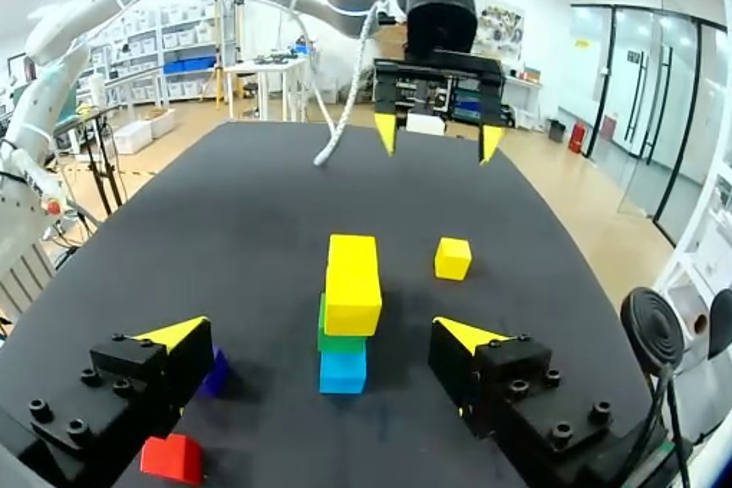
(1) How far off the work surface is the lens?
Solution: The lens's height over the work surface is 0.213 meters.
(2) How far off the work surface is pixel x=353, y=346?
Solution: Relative to the work surface, the height of pixel x=353, y=346 is 0.034 meters.
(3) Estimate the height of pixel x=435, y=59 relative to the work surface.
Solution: Pixel x=435, y=59 is 0.197 meters above the work surface.
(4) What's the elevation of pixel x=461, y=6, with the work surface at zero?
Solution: Pixel x=461, y=6 is 0.254 meters above the work surface.
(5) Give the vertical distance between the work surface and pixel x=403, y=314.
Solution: Measured up from the work surface, pixel x=403, y=314 is at 0.000 meters.
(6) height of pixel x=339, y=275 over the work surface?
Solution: Measured up from the work surface, pixel x=339, y=275 is at 0.088 meters.
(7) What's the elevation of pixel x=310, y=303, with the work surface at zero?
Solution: Relative to the work surface, the height of pixel x=310, y=303 is 0.000 meters.
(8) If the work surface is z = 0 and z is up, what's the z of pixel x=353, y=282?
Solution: Measured up from the work surface, pixel x=353, y=282 is at 0.088 meters.
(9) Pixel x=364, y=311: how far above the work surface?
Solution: Measured up from the work surface, pixel x=364, y=311 is at 0.084 meters.
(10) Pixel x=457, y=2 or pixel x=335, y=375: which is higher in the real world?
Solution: Of pixel x=457, y=2 and pixel x=335, y=375, pixel x=457, y=2 is higher.
